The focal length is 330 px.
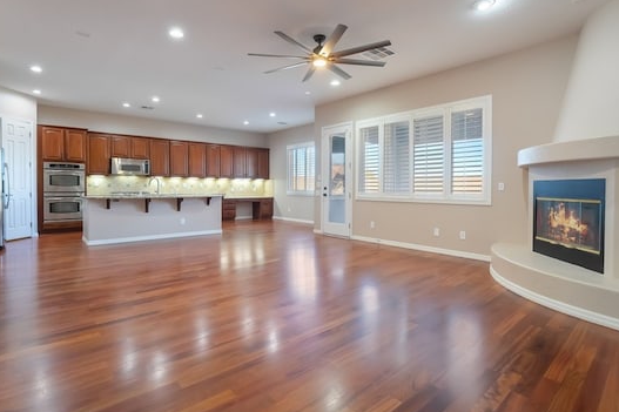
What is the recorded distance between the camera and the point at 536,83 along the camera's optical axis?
438 centimetres

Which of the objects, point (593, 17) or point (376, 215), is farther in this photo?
point (376, 215)

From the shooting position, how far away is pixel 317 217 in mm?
7828

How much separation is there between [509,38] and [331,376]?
4466 mm

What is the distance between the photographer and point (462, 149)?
5198mm

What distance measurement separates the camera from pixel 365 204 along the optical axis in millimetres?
6678

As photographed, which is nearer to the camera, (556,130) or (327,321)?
(327,321)

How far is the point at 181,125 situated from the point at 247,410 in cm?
941

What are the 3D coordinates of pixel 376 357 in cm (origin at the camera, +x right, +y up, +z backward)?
(44, -98, -224)

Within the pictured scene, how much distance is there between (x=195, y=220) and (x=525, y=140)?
6269mm

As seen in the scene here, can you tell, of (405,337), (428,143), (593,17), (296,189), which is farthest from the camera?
(296,189)

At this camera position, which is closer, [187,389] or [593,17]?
[187,389]

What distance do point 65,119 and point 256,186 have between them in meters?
5.68

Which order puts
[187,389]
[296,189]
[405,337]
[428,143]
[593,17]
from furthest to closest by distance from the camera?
[296,189] > [428,143] > [593,17] > [405,337] > [187,389]

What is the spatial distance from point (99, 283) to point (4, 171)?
3.80 m

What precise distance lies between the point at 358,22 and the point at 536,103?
8.67ft

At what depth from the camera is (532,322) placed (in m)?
2.84

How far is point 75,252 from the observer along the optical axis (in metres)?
5.41

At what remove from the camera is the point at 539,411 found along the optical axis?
5.74ft

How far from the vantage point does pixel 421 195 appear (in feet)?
18.8

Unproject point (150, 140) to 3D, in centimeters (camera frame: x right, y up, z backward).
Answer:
(-439, 183, -910)

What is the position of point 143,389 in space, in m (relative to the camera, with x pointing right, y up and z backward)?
(-0.90, -1.00, -1.87)

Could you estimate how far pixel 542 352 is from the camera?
2.34 m
